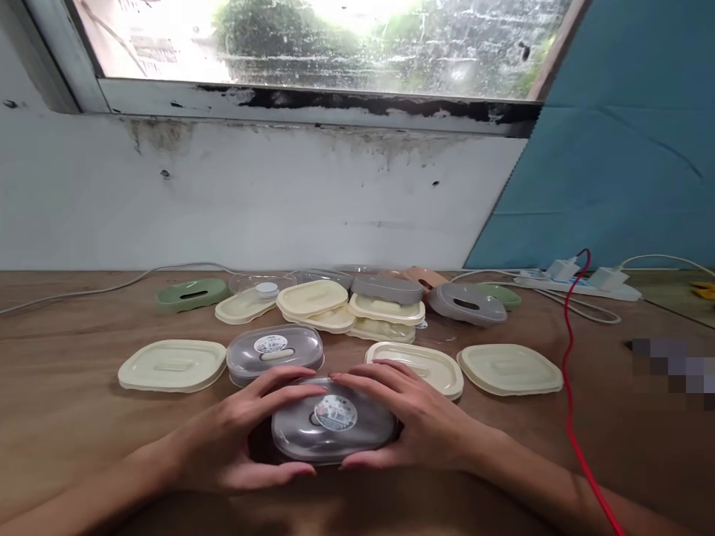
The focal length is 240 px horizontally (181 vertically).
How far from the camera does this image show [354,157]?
48.3 cm

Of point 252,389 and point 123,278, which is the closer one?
point 252,389

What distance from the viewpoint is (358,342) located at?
398 millimetres

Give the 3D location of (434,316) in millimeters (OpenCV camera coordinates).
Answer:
(146, 125, 475)

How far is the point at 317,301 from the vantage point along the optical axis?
0.430 meters

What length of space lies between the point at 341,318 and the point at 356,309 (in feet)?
0.111

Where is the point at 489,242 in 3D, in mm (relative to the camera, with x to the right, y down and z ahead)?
(347, -89, 673)

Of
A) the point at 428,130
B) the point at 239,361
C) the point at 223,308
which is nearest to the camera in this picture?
the point at 239,361

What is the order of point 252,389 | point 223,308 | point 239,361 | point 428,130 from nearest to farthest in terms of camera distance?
point 252,389 → point 239,361 → point 223,308 → point 428,130

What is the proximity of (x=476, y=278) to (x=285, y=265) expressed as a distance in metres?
0.532

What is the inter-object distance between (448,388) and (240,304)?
38.7cm

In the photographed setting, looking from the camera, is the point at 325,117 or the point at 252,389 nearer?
the point at 252,389

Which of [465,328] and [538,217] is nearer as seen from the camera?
[465,328]

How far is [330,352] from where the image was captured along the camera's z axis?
37.2 cm

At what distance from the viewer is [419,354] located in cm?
37.6

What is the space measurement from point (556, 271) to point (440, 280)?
12.43 inches

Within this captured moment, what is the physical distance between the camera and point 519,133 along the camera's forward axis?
543 mm

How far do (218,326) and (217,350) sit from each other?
8.5cm

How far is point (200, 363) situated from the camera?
323mm

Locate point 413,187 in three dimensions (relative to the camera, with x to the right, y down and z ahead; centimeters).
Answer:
(12.2, -23.5, 54.4)

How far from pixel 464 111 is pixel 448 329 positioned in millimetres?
564

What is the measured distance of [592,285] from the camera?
0.652 meters

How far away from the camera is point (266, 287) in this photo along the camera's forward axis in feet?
1.592
